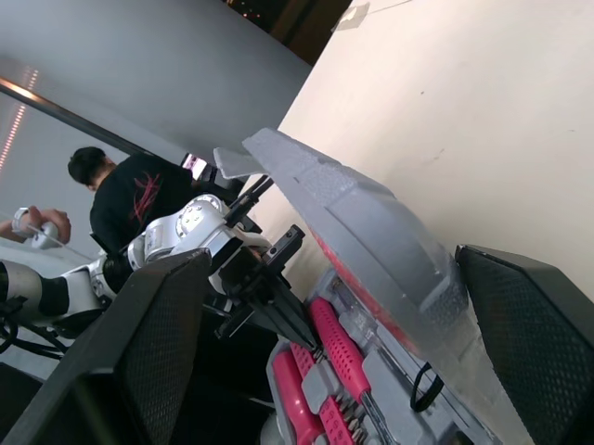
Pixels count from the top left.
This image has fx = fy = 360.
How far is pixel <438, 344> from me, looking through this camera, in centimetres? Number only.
9.3
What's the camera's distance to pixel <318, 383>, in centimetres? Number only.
26.2
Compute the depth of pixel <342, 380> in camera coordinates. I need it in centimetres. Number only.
24.6
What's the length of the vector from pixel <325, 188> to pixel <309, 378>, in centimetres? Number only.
21.2
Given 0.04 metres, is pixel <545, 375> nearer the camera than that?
nope
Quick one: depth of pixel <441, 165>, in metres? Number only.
0.269
